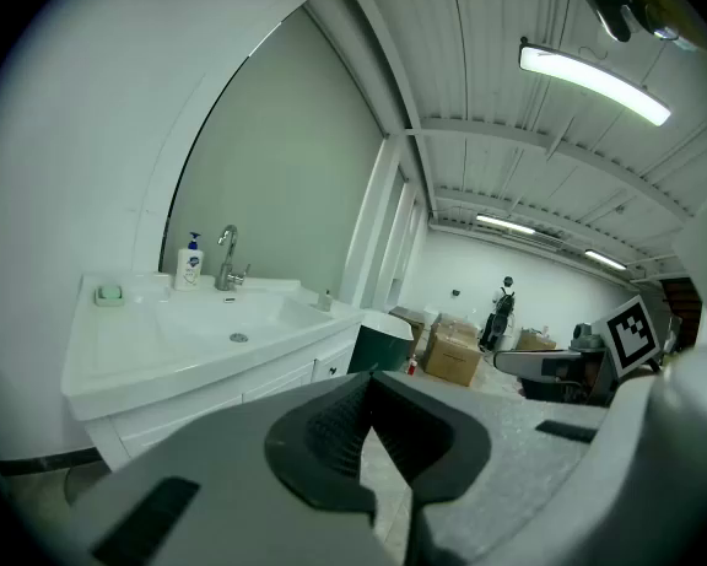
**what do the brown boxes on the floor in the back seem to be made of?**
cardboard

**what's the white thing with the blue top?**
it's a pump bottle, probably hand soap.

**The spot at (376, 151) or the tap at (227, 258), farther from camera?**
My answer is the spot at (376, 151).

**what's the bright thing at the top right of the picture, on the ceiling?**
it's a long ceiling light that's switched on.

